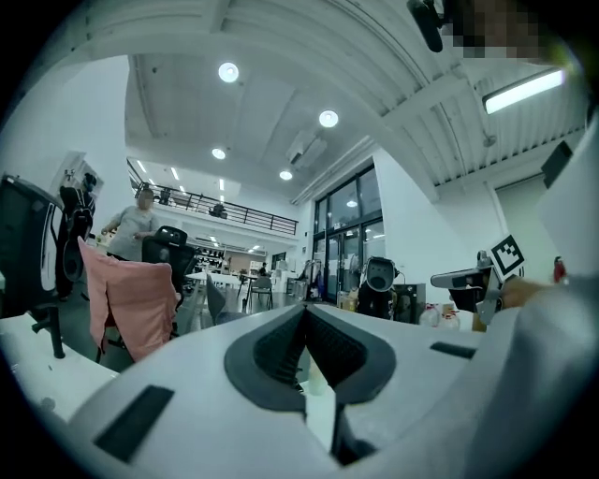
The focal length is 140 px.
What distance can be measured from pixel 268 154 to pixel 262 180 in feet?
4.222

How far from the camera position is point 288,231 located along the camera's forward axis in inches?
273.12

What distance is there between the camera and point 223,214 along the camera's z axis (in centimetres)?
569.4

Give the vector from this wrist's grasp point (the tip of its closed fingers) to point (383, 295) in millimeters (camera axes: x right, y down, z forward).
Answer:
(1006, 677, 1424)

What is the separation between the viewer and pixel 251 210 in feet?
20.451

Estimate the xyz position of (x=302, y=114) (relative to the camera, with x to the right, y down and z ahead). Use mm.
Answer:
(45, -4050, 3823)

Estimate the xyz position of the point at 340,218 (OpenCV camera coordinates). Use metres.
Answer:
(1.441, -0.671, 5.113)

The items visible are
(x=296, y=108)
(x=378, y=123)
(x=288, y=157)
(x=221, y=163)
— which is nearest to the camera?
(x=378, y=123)

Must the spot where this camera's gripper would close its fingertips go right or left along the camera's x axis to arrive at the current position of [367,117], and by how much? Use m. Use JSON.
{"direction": "right", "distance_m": 0.632}

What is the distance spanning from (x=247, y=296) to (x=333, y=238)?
3.527m

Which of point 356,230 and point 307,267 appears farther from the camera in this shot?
point 307,267

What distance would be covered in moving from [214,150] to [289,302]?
5.937 m

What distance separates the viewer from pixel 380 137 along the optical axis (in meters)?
1.228

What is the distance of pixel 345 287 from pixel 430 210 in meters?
3.077

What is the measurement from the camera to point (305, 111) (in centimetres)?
371.1

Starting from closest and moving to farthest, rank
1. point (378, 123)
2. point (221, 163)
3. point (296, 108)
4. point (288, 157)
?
point (378, 123), point (296, 108), point (288, 157), point (221, 163)

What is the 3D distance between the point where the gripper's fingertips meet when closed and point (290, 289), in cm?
591.8

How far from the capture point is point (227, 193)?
241.84 inches

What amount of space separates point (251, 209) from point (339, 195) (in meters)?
3.906

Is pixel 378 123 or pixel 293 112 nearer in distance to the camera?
pixel 378 123

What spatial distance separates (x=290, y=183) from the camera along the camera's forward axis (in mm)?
6859

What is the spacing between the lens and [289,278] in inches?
237.53

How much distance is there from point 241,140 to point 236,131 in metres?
0.446

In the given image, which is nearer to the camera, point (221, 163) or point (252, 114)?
point (252, 114)

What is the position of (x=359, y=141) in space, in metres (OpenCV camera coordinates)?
(1.795, -2.918, 3.682)

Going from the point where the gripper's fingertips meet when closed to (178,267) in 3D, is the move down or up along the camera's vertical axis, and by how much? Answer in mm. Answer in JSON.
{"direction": "down", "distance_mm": 244}

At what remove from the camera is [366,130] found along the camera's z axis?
1198 mm
